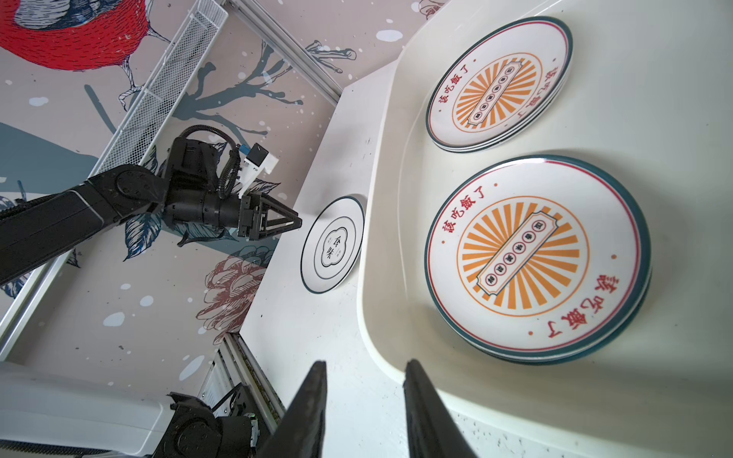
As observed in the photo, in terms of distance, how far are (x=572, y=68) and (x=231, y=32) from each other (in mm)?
723

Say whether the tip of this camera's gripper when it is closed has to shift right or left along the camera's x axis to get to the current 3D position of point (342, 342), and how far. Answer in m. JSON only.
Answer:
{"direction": "left", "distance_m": 0.033}

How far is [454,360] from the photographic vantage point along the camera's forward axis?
250 millimetres

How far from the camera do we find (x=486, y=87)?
0.35 meters

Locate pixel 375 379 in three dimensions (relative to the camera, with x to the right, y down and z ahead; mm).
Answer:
(13, 182, 325)

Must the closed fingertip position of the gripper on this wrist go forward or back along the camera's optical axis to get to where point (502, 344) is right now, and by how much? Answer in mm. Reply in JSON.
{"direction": "forward", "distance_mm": 125}

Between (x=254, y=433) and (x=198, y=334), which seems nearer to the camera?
(x=254, y=433)

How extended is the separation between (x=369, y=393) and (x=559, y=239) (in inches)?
10.49

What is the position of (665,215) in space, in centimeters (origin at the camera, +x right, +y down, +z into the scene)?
(23.0, -0.7, 19.7)

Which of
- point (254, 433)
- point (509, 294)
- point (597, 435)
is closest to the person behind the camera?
point (597, 435)

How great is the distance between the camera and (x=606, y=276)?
192 millimetres

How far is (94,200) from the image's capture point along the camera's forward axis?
32.8 cm

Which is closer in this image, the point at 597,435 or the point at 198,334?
the point at 597,435

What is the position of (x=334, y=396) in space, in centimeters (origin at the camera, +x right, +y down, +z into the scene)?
(-4.3, 22.5, 36.1)

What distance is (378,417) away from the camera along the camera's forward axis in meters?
0.30

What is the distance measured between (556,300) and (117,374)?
2.729 feet

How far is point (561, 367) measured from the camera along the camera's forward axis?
204 millimetres

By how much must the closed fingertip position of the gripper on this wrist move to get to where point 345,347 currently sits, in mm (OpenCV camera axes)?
(-27, 118, 285)

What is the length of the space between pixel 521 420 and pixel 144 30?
32.96 inches

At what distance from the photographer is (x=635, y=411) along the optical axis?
0.16m

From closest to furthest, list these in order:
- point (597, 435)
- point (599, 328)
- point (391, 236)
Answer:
point (597, 435), point (599, 328), point (391, 236)

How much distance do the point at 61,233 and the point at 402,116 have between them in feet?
1.51

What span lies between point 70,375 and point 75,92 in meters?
0.53

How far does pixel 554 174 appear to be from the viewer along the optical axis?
0.24 m

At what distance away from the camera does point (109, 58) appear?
20.34 inches

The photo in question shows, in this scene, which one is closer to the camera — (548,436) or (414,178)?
(548,436)

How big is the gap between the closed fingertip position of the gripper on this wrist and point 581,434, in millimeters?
121
